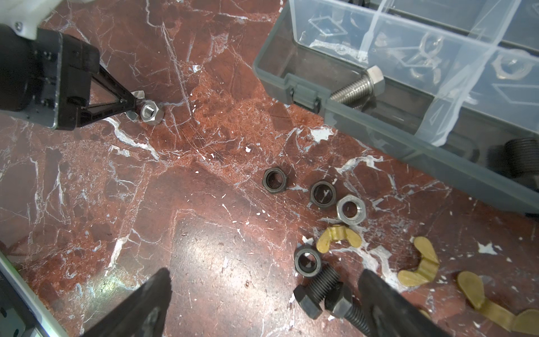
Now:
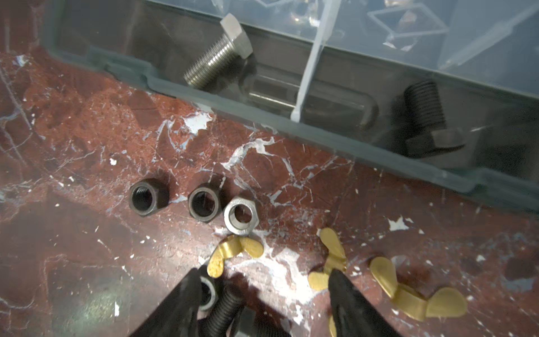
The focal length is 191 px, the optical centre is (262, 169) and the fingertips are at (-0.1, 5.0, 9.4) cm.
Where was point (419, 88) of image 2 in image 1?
[522, 142]
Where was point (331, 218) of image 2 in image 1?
[425, 230]
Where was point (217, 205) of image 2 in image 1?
[334, 197]
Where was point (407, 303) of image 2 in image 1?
[495, 314]
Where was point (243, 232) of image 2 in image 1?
[351, 223]
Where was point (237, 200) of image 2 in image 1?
[349, 197]
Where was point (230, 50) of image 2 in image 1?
[367, 88]
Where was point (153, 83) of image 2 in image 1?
[325, 103]
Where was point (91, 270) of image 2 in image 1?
[211, 226]
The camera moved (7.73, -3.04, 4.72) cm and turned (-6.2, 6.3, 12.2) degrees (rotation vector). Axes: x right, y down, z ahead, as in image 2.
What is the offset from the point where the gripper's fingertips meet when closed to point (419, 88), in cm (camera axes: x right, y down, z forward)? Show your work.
Match in image 1: (522, 142)
Lens distortion: small
Corrected for the turn = (522, 142) rotated by (6.2, -6.3, -12.2) degrees = (465, 78)
Parallax in x = 465 - 419 = 46 px
Pixels from centre = 465 - 262 = 203 px
Depth = (focal length * move right - pixels from centre * move ahead) / parallax = (191 * 7.73 - 203 * 4.72) / 46 = (1476.43 - 958.16) / 46 = 518.27 / 46 = 11.3 cm
Right of the camera: about 9.4 cm
Down from the camera: about -4.6 cm
From the fingertips = (right, down, depth) - fingertips = (9.4, -4.6, 11.3) - (-0.1, 5.0, 9.4) = (9.5, -9.6, 1.9) cm
Between the fingers? no
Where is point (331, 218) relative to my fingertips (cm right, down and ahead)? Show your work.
Match in image 1: (425, 230)
Lens distortion: small
Corrected for the turn = (425, 230) rotated by (6.2, -6.3, -12.2) degrees = (395, 174)
Parallax in x = 395 - 331 = 64 px
Pixels from centre = 395 - 262 = 133 px
Depth = (focal length * move right - pixels from centre * move ahead) / parallax = (191 * 7.73 - 133 * 4.72) / 64 = (1476.43 - 627.76) / 64 = 848.67 / 64 = 13.3 cm
Right of the camera: about 4.9 cm
Down from the camera: about 3.2 cm
From the fingertips = (right, down, depth) - fingertips = (4.9, 3.2, 13.3) - (-0.1, 5.0, 9.4) = (5.0, -1.8, 3.9) cm
Between the fingers? no
